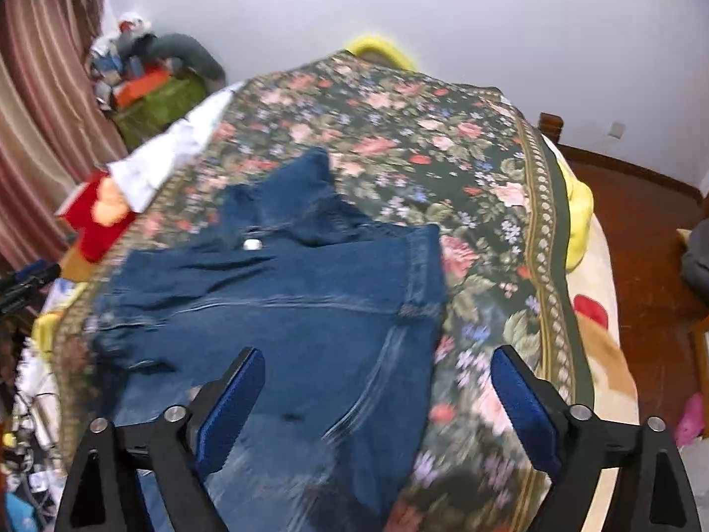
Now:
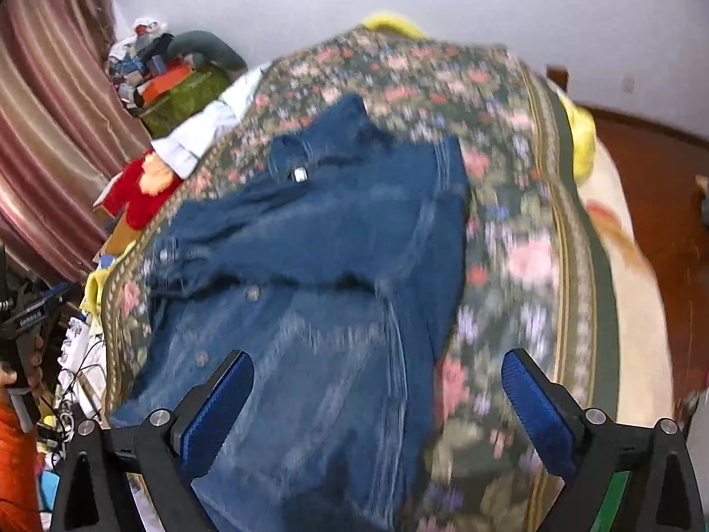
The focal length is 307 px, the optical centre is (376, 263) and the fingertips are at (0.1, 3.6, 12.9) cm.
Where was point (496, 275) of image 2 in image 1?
[465, 412]
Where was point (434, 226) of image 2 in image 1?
[398, 363]
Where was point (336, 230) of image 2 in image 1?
[286, 340]
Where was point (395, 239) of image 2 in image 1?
[352, 372]
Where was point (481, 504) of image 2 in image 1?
out of view
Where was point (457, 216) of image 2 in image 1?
[428, 344]
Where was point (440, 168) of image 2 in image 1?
[412, 272]
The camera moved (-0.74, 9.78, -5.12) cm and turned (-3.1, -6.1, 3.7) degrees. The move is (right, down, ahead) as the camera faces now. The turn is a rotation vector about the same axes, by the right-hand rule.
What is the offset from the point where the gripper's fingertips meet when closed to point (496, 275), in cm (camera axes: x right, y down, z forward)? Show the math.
Match in image 1: (465, 412)
Lens distortion: too large to triangulate
Depth by eye ≈ 27.6 cm
Right of the camera ≈ 11.5 cm
Down from the camera ≈ 1.2 cm
From the fingertips = (right, down, depth) − fingertips = (11.5, 1.2, 27.6) − (0.1, 3.6, 12.9) = (11.4, -2.4, 14.7) cm
Between the fingers? no
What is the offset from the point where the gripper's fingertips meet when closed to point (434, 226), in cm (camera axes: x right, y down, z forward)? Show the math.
Match in image 1: (398, 363)
Lens distortion: small
Corrected for the turn = (398, 363) rotated by (3.1, 6.1, -3.7) degrees = (437, 344)
Parallax in y = 344 − 226 = 118 px
Pixels from centre = 344 − 263 = 81 px
Depth = (focal length × move down − pixels from centre × move ahead) / parallax = (307 × 9.78 − 81 × (-5.12)) / 118 = (3002.46 − (-414.72)) / 118 = 3417.18 / 118 = 29.0 cm
Right of the camera = (x − centre x) × depth / focal length = (434 − 376) × 29.0 / 307 = 5.5 cm
Down from the camera = (y − centre y) × depth / focal length = (226 − 263) × 29.0 / 307 = -3.5 cm
From the fingertips = (right, down, depth) − fingertips = (5.5, -3.5, 29.0) − (0.1, 3.6, 12.9) = (5.4, -7.1, 16.1) cm
Between the fingers? no
